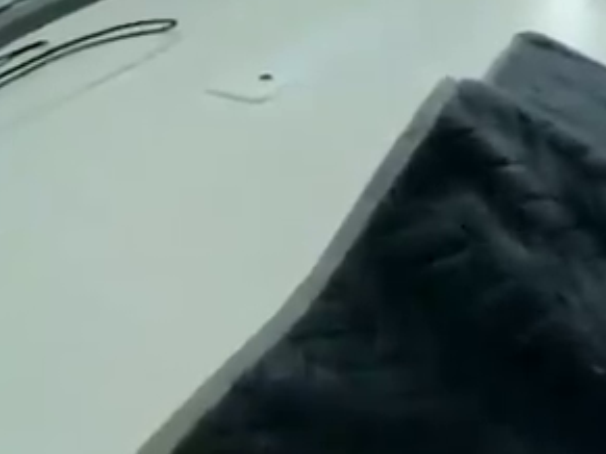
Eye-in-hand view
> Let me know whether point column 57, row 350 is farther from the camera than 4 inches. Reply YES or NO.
YES
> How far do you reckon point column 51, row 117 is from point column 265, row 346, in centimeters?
The estimated distance from point column 265, row 346 to point column 51, row 117 is 29.7 centimeters.
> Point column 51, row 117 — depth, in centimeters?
Point column 51, row 117 has a depth from the camera of 32.0 centimeters.
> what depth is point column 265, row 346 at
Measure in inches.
Measured from the camera, point column 265, row 346 is 5.6 inches away.
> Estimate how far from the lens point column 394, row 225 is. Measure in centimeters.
In this image, the depth of point column 394, row 225 is roughly 15.6 centimeters.
